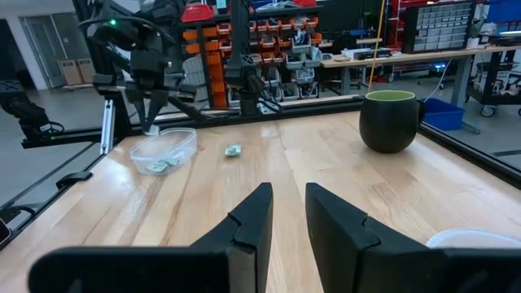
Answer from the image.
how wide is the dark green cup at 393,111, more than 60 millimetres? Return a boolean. true
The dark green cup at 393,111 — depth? approx. 45.6 centimetres
